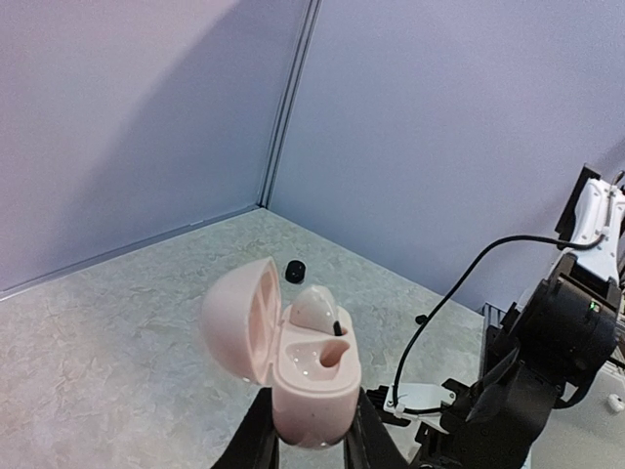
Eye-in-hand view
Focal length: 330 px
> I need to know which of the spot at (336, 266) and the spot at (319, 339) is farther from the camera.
The spot at (336, 266).
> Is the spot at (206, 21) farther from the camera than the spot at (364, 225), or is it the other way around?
The spot at (364, 225).
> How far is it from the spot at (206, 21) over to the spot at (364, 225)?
65.5 centimetres.
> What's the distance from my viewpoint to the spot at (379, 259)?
92.9 centimetres.
